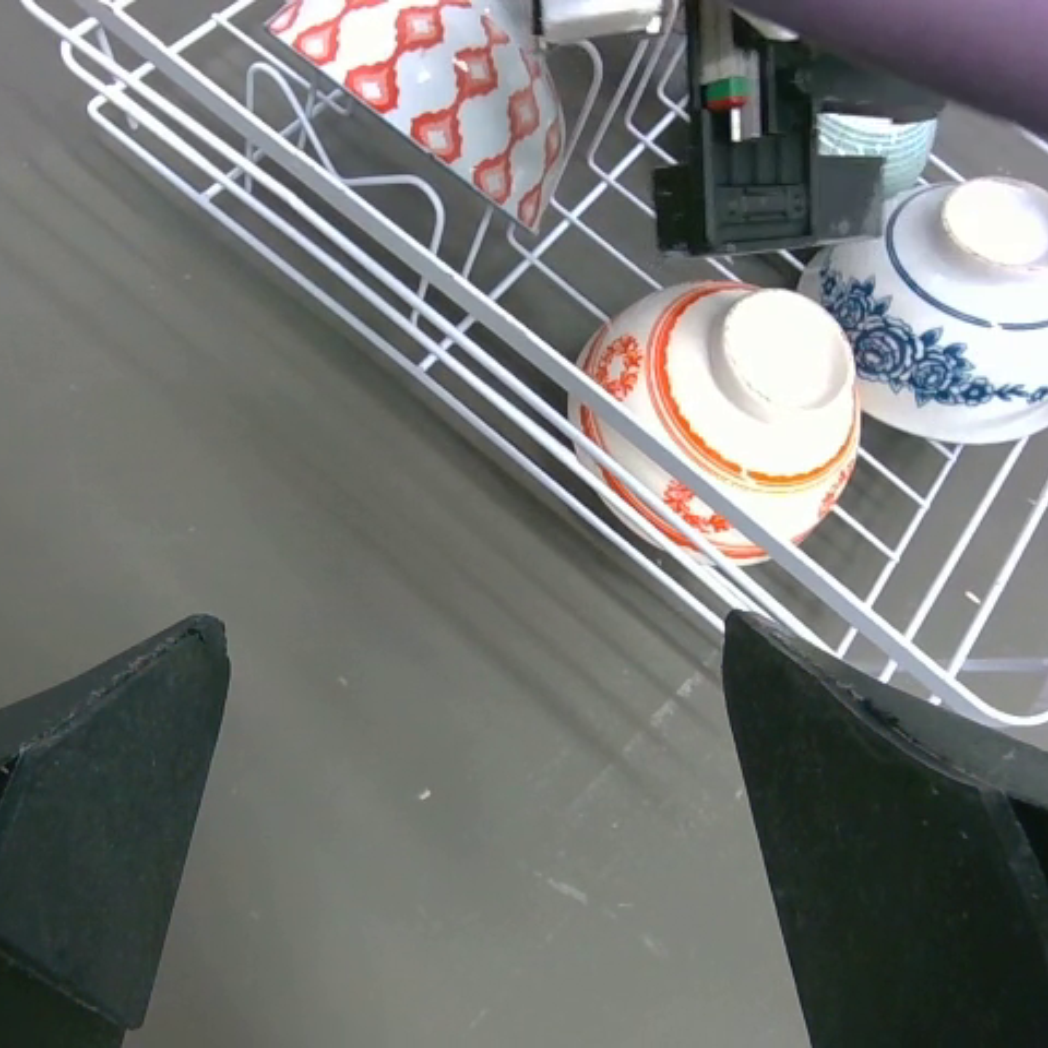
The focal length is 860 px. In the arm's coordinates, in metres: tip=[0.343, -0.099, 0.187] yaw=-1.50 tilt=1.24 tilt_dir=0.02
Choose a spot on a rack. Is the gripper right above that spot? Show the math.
Rack: at (481, 306)
Where the gripper would land: (408, 743)
Offset right in the picture: about 0.011 m
Offset up in the picture: about 0.109 m
Picture right, in the arm's axes = (cos(yaw), sin(yaw)) = (cos(-1.50), sin(-1.50)) = (0.071, -0.997)
Picture up, in the arm's axes = (-sin(yaw), cos(yaw)) = (0.997, 0.071)
Move = offset right * picture right + offset up * picture up = 0.011 * (0.071, -0.997) + 0.109 * (0.997, 0.071) = (0.109, -0.003) m
New position = tip + move = (0.343, -0.099) + (0.109, -0.003) = (0.452, -0.102) m
Length of the move = sqrt(0.109^2 + (-0.003)^2) = 0.109 m
Lined up (within 0.02 m)? 0.109 >= 0.02, so no
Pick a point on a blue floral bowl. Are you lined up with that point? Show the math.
Blue floral bowl: at (970, 311)
Where the gripper would land: (408, 743)
Offset right in the picture: about 0.195 m
Offset up in the picture: about 0.148 m
Picture right, in the arm's axes = (cos(yaw), sin(yaw)) = (cos(-1.50), sin(-1.50)) = (0.071, -0.997)
Picture up, in the arm's axes = (-sin(yaw), cos(yaw)) = (0.997, 0.071)
Move = offset right * picture right + offset up * picture up = 0.195 * (0.071, -0.997) + 0.148 * (0.997, 0.071) = (0.161, -0.184) m
New position = tip + move = (0.343, -0.099) + (0.161, -0.184) = (0.504, -0.283) m
Length of the move = sqrt(0.161^2 + (-0.184)^2) = 0.244 m
Lined up (within 0.02 m)? 0.244 >= 0.02, so no
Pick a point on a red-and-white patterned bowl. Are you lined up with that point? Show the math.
Red-and-white patterned bowl: at (450, 70)
Where the gripper would land: (408, 743)
Offset right in the picture: about 0.000 m
Offset up in the picture: about 0.184 m
Picture right, in the arm's axes = (cos(yaw), sin(yaw)) = (cos(-1.50), sin(-1.50)) = (0.071, -0.997)
Picture up, in the arm's axes = (-sin(yaw), cos(yaw)) = (0.997, 0.071)
Move = offset right * picture right + offset up * picture up = 0.000 * (0.071, -0.997) + 0.184 * (0.997, 0.071) = (0.183, 0.013) m
New position = tip + move = (0.343, -0.099) + (0.183, 0.013) = (0.526, -0.086) m
Length of the move = sqrt(0.183^2 + 0.013^2) = 0.183 m
Lined up (within 0.02 m)? 0.183 >= 0.02, so no
